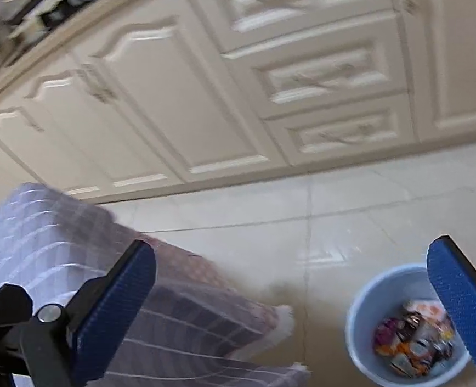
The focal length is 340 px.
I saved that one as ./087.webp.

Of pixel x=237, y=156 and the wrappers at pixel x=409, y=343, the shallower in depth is the wrappers at pixel x=409, y=343.
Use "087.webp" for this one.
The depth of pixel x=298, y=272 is 973 mm.
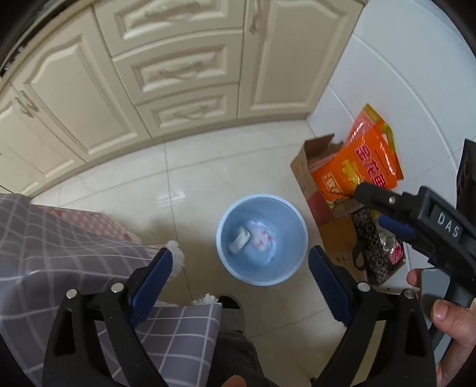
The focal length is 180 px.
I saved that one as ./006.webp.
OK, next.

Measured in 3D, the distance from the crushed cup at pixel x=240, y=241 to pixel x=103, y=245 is 518 mm.
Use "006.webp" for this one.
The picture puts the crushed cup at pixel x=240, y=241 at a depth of 669 mm.
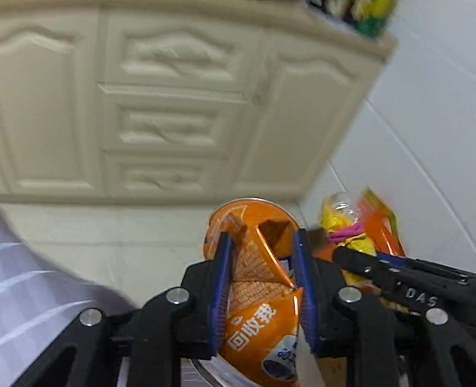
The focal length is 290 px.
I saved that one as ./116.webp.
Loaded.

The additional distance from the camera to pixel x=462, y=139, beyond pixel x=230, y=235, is 445 mm.
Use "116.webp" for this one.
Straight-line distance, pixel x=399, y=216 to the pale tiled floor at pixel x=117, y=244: 950 mm.
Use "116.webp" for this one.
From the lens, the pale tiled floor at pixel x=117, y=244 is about 979 mm away.
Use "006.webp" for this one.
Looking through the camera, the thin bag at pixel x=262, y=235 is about 689 mm away.
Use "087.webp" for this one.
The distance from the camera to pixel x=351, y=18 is 608 mm.
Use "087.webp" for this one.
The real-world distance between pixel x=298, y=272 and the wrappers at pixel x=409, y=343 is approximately 397 mm.
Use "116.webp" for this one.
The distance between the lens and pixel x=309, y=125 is 937 mm.
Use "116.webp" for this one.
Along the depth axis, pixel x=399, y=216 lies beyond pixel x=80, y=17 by 287 mm.
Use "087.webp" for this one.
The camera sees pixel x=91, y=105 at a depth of 976 mm.
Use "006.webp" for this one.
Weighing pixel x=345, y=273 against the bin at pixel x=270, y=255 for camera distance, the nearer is pixel x=345, y=273.
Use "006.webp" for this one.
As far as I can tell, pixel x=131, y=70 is 397 mm from the camera.
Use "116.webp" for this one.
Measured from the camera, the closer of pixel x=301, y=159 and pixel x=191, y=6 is pixel x=191, y=6.
